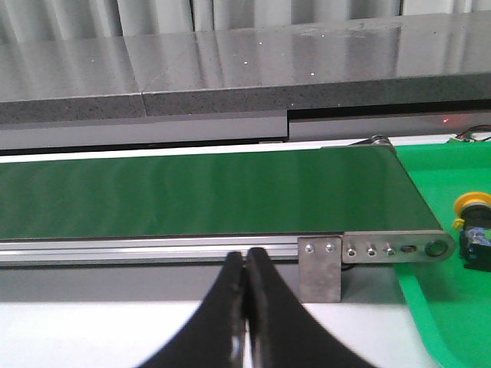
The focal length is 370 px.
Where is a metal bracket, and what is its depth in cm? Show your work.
Position in the image: (319, 253)
Edges: (299, 270), (341, 269)
Size in pixels = sqrt((341 - 299)**2 + (270 - 269)**2) = 42 px
Physical size ~ 3.2 cm
Depth = focal length * physical size / size in pixels = 370 * 3.2 / 42 = 28.2 cm
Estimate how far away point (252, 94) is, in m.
0.534
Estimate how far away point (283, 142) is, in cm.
57.7
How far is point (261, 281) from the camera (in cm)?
9.2
